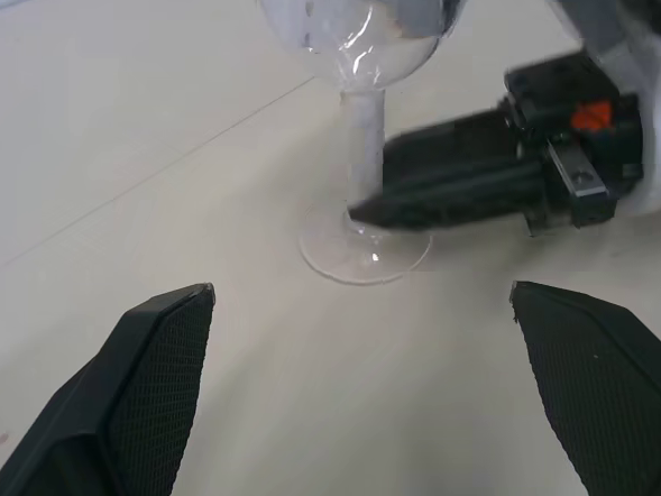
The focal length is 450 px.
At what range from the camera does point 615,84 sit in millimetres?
141

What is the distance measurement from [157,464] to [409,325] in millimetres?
137

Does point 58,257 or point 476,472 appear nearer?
point 476,472

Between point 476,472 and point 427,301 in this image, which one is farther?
point 427,301

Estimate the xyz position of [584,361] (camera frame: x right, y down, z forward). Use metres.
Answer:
(0.044, 0.020, 0.075)

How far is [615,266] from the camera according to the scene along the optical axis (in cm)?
20.2

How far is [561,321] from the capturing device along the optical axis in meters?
0.08

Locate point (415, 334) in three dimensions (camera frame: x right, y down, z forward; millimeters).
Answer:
(37, 37, 188)

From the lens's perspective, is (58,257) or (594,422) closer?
(594,422)

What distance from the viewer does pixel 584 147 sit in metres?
0.15

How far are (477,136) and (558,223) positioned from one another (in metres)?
0.05

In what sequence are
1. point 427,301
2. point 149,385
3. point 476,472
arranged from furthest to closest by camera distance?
point 427,301 > point 476,472 > point 149,385

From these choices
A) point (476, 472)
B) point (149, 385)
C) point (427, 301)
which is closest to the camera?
point (149, 385)

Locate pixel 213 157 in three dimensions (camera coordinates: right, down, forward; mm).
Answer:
(-75, -58, 285)

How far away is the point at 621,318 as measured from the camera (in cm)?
7.4

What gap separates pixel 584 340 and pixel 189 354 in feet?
0.24

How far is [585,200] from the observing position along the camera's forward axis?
0.457 feet

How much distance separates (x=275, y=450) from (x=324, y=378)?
0.116 ft

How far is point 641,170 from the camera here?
0.15 metres

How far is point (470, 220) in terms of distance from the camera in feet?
0.55

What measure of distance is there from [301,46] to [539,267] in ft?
0.47

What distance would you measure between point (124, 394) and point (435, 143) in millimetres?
157

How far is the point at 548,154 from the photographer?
0.495ft
